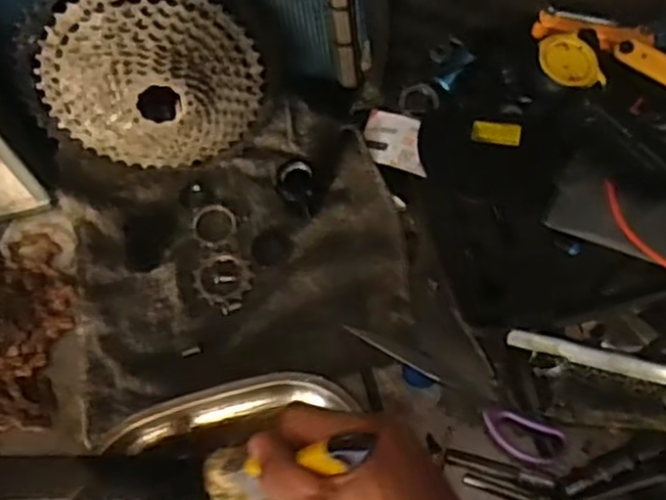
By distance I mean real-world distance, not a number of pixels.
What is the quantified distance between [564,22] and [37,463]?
0.53 m

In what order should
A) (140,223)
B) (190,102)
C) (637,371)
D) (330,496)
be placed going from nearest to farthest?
(330,496) → (637,371) → (190,102) → (140,223)

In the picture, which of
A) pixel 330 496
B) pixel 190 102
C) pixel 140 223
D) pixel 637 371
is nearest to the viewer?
pixel 330 496

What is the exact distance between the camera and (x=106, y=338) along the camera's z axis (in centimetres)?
62.3

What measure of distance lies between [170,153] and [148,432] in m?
0.24

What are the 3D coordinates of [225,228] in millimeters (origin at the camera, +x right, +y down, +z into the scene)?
(-92, -18, 657)

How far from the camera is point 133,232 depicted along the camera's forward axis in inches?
25.75

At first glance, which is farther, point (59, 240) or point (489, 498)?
point (59, 240)

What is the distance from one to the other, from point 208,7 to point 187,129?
0.10 m

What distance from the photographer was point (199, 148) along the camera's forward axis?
2.157 ft

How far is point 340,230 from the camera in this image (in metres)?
0.63

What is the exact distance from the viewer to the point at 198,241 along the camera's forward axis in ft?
2.14

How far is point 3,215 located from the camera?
661mm

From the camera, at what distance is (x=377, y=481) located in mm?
397

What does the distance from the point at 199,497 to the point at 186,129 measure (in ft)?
0.97

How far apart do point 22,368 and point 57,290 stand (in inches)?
2.72

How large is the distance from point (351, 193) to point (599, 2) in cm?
29.2

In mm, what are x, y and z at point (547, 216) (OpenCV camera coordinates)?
(174, -27, 566)

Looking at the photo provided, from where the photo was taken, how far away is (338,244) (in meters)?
0.63

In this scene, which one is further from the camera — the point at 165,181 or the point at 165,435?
the point at 165,181

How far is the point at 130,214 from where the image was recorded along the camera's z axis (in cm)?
65.9

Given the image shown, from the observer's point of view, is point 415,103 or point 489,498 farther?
point 415,103

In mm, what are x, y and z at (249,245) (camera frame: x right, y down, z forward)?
(-70, -3, 644)
